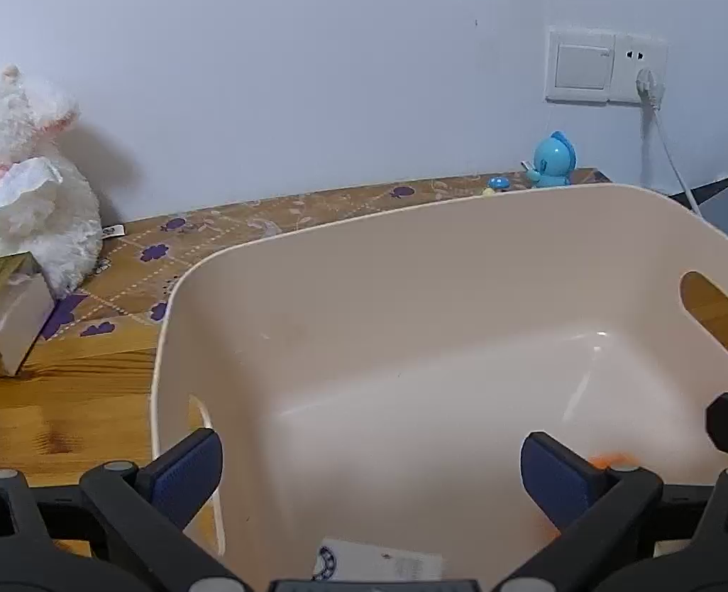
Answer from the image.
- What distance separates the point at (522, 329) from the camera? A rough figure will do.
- About 0.35 m
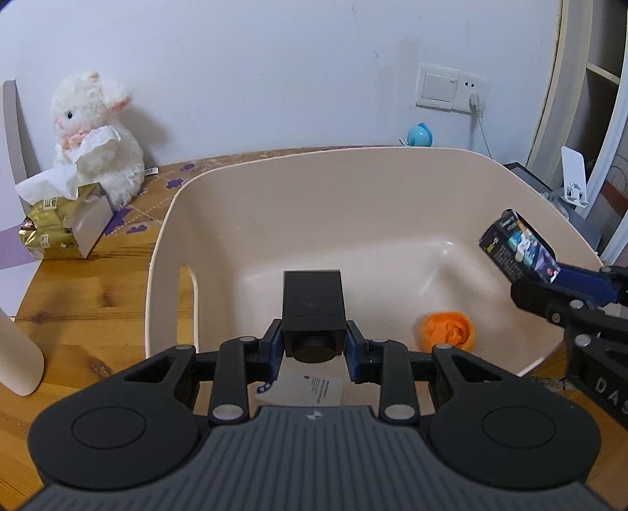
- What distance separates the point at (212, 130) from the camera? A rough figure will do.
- About 0.46 m
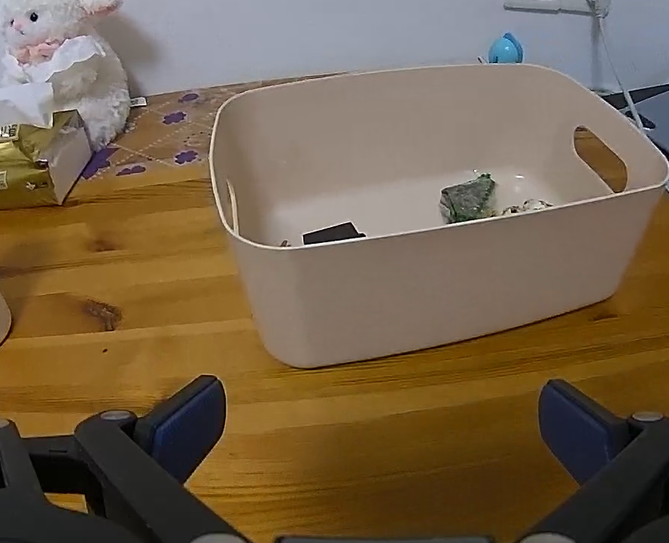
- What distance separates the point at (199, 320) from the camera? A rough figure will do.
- About 0.41 m
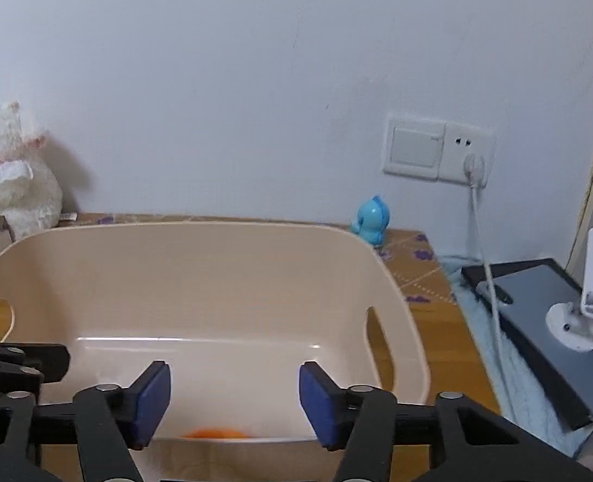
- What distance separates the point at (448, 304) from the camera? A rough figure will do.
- About 0.46 m
